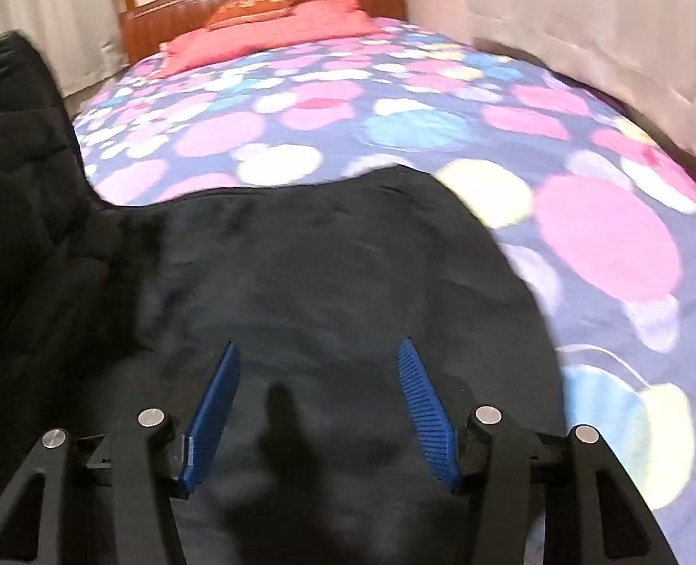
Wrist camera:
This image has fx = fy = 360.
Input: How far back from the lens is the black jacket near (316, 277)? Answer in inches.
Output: 7.9
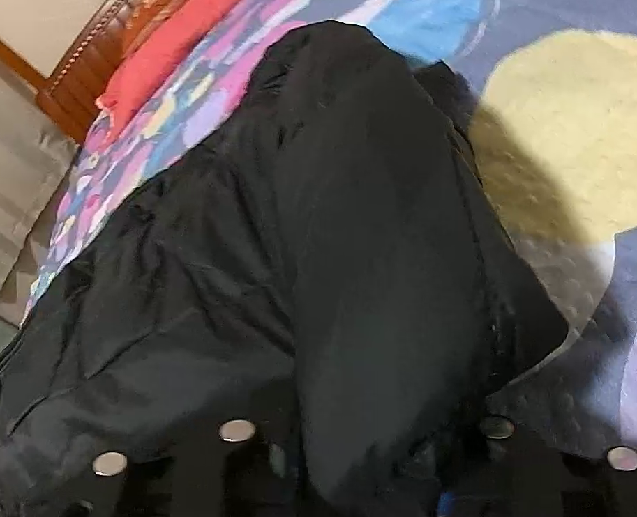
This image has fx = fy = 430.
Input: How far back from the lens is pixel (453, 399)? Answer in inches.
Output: 2.9
